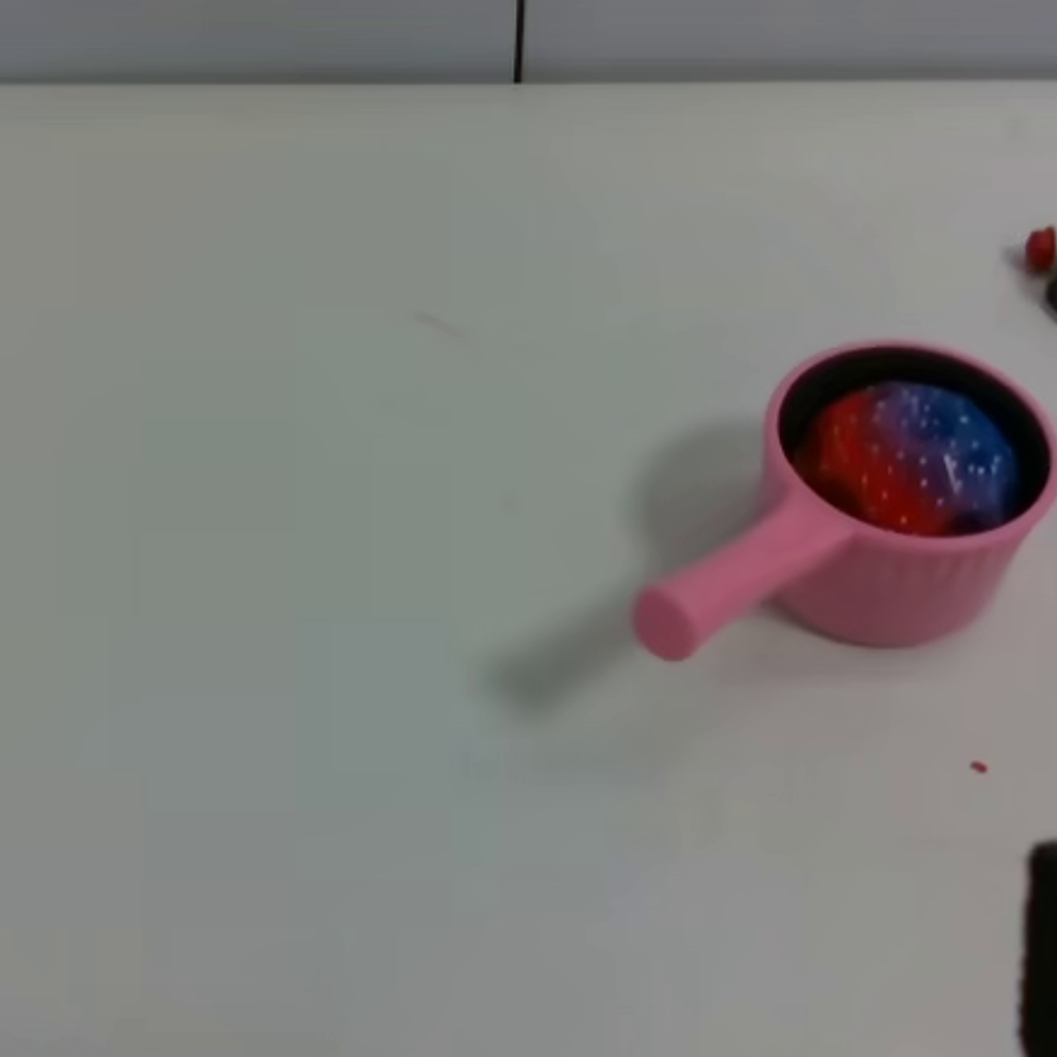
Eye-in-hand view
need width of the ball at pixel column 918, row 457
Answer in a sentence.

A grasp on the ball at pixel column 918, row 457 requires a jaw opening of about 6.5 cm.

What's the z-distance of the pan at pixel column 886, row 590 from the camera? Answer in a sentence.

Seen from the camera, the pan at pixel column 886, row 590 lies at a depth of 44.0 cm.

